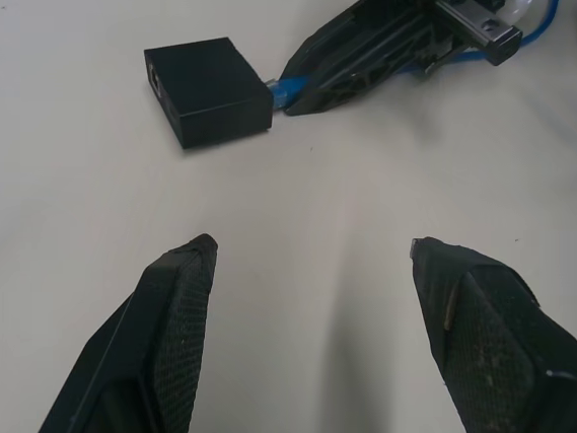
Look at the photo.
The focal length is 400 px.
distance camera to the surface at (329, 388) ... 5 inches
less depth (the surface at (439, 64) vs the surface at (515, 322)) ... The surface at (515, 322)
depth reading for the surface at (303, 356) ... 5 inches
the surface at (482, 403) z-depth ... 3 inches
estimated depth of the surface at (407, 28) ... 7 inches
